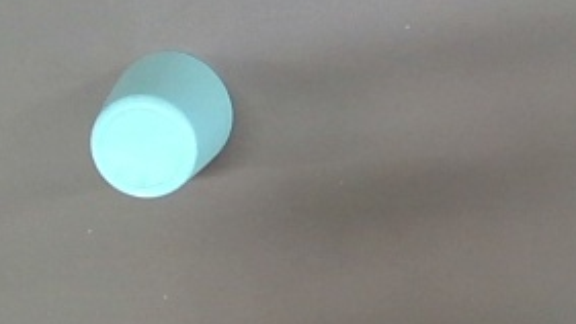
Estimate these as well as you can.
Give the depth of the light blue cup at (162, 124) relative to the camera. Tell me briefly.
From the viewpoint of this photo, the light blue cup at (162, 124) is 41.2cm away.
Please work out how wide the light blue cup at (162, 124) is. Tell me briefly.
The breadth of the light blue cup at (162, 124) is about 6.5cm.
